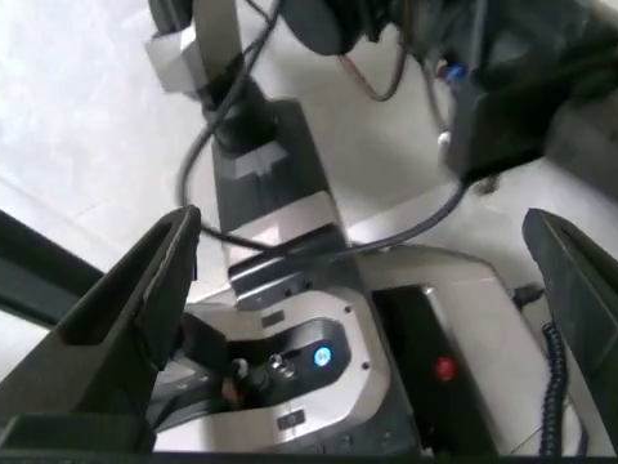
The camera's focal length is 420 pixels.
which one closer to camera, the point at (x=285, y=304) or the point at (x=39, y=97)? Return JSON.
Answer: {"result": "point at (x=285, y=304)"}
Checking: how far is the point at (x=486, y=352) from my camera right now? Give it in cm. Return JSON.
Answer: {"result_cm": 54.6}
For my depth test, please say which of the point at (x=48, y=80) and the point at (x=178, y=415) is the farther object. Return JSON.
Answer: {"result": "point at (x=48, y=80)"}
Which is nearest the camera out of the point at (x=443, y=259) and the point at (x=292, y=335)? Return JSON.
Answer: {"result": "point at (x=292, y=335)"}
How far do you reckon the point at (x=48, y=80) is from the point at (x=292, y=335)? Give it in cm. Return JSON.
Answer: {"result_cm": 50.5}
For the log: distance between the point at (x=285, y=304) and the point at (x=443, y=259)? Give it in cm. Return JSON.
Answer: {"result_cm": 28.9}
